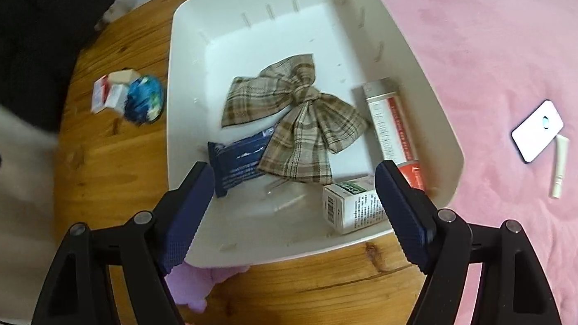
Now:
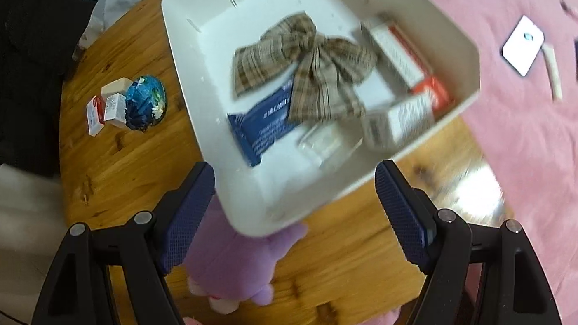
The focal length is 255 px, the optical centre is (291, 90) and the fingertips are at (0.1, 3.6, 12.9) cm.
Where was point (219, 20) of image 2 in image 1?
[231, 39]
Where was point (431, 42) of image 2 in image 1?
[425, 124]
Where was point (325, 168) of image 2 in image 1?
[281, 220]
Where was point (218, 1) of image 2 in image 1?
[233, 20]
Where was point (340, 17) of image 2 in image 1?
[347, 69]
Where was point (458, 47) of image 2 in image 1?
[445, 142]
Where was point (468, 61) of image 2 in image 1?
[451, 160]
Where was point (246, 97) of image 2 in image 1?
[230, 130]
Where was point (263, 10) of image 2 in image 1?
[274, 40]
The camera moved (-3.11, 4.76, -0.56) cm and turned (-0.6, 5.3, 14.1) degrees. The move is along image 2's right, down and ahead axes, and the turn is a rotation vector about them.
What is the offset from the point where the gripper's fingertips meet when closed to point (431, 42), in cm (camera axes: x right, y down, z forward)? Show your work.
Match in image 1: (425, 124)
Lens distortion: too large to triangulate
Depth ≈ 21.8 cm
Right of the camera ≈ 13.6 cm
Down from the camera ≈ -4.7 cm
From the fingertips = (right, down, depth) - fingertips = (13.6, -4.7, 21.8) - (0.1, 3.6, 12.9) = (13.5, -8.3, 8.9) cm
If I closed now, would that point be between the fingertips? no
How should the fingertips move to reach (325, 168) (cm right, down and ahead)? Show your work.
Match in image 1: (281, 220)
Lens distortion: too large to triangulate
Depth ≈ 22.9 cm
Right of the camera ≈ 3.1 cm
Down from the camera ≈ 7.2 cm
From the fingertips = (right, down, depth) - fingertips = (3.1, 7.2, 22.9) - (0.1, 3.6, 12.9) = (3.0, 3.6, 10.0) cm
If I closed now, would that point be between the fingertips? no
